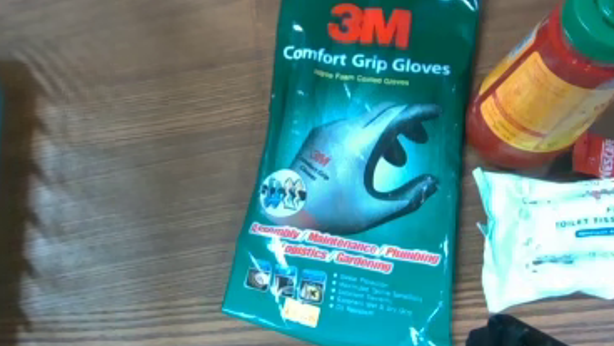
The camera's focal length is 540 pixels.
Along the camera's viewing axis, pixel <45, 152> is 0.390 metres out.
Weighing pixel <593, 106> against pixel <447, 162> for camera distance, the nearer is pixel <593, 106>.
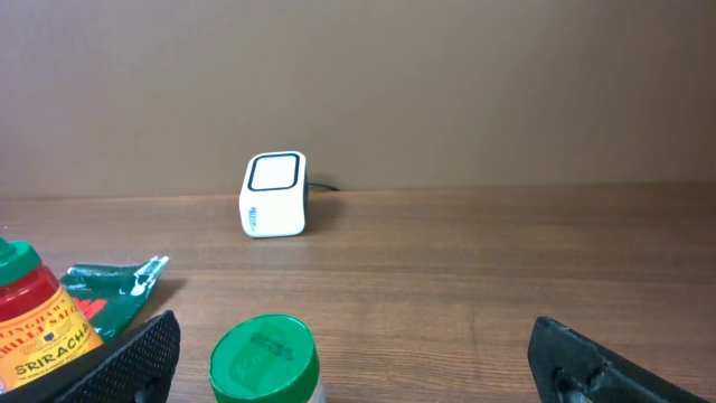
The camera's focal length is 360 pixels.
Along the camera's viewing axis, pixel <31, 64> is 0.605 metres out.
Weighing pixel <295, 268> against pixel <432, 176> for camera distance, the nearer is pixel <295, 268>.
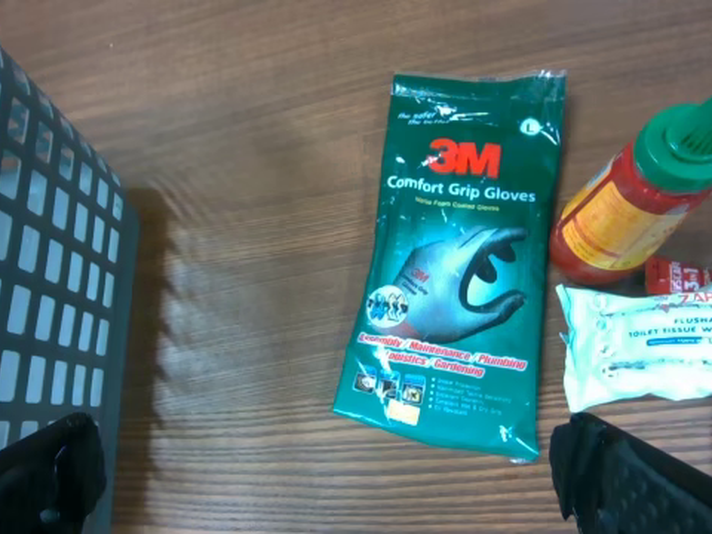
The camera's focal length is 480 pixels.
Along the camera's viewing axis, pixel <634, 411> is 0.329 metres out.
Weighing pixel <200, 33> against pixel <424, 229> for camera distance, the nearer is pixel <424, 229>.
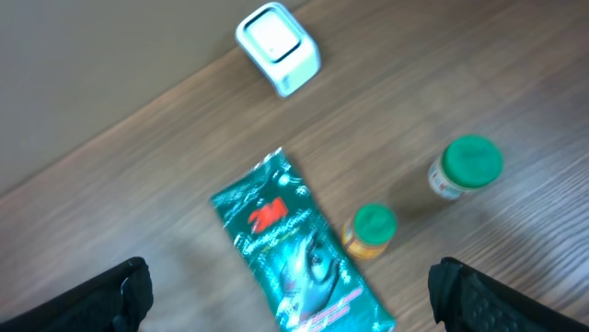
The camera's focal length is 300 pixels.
Along the camera's viewing axis, pixel <56, 82> is 0.451 metres out.
